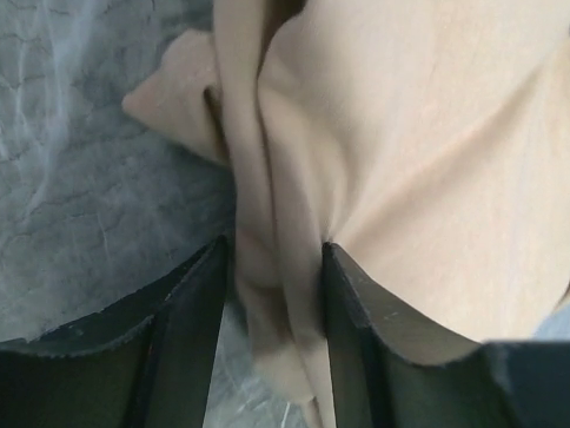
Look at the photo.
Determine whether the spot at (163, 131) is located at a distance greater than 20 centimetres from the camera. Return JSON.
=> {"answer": false}
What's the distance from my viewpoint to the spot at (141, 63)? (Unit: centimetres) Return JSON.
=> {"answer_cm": 12.2}
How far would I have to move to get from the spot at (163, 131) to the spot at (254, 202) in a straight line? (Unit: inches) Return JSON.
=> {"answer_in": 1.3}
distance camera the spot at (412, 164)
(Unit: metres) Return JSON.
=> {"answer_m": 0.162}
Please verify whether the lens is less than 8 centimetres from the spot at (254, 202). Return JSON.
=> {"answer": false}
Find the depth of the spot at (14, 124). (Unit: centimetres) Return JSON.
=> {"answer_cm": 10.9}
